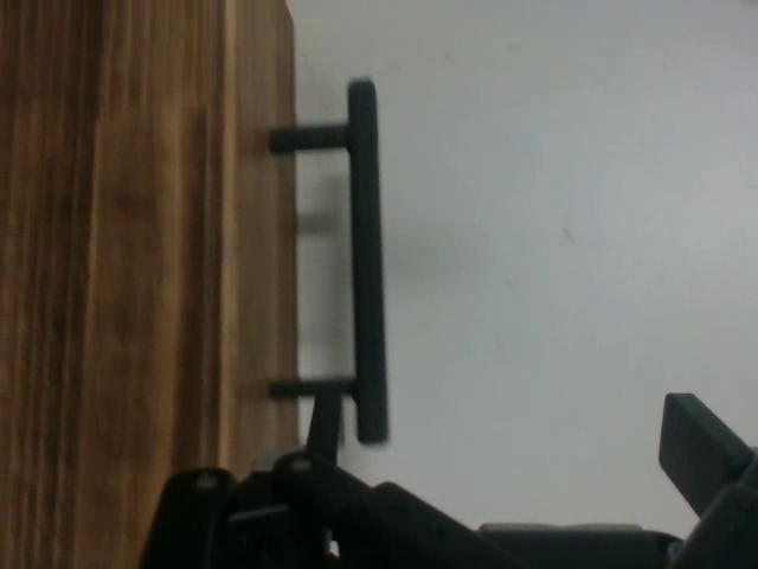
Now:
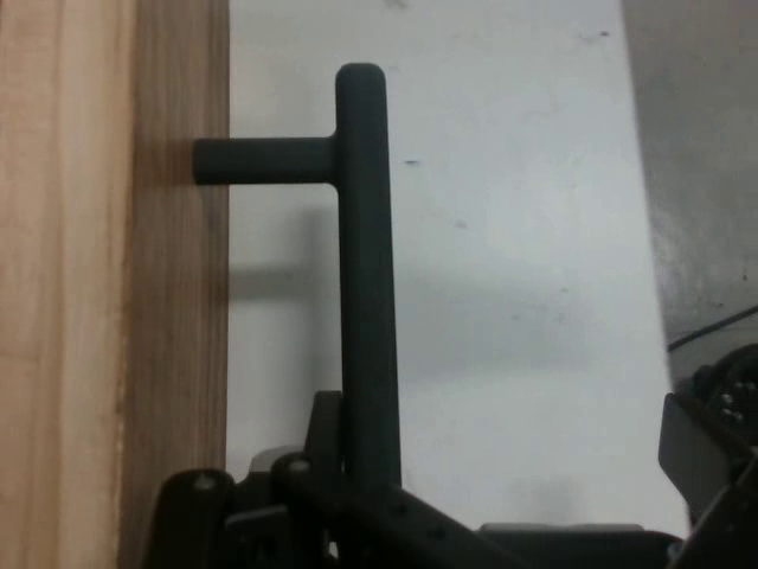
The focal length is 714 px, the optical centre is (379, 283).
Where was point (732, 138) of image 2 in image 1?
out of view
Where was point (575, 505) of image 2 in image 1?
out of view
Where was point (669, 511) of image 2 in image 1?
out of view
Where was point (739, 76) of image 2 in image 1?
out of view
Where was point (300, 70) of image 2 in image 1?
[699, 42]
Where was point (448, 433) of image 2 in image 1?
out of view
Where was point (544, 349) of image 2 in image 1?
out of view
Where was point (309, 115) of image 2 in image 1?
[710, 72]
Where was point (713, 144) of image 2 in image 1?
out of view
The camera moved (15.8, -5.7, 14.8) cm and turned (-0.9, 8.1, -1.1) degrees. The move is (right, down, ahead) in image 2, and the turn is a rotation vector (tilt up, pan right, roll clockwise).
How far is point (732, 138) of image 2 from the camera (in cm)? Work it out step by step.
Same point in image 1: out of view, so can't triangulate
Depth ≈ 104.6 cm
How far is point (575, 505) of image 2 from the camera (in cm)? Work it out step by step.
Same point in image 1: out of view, so can't triangulate
Depth ≈ 24.9 cm
